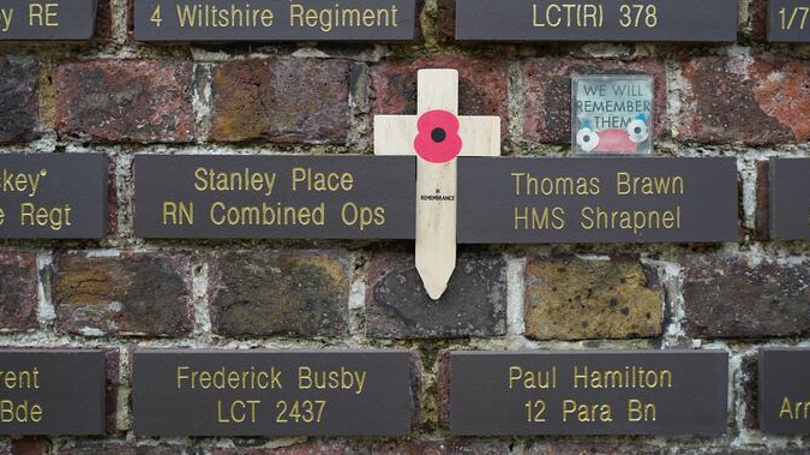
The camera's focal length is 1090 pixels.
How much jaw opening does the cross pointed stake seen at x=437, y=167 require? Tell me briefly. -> 89 mm or so.
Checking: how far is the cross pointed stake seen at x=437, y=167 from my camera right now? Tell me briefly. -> About 779 mm.
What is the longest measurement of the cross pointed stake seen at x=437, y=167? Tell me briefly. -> Somewhere around 162 mm.
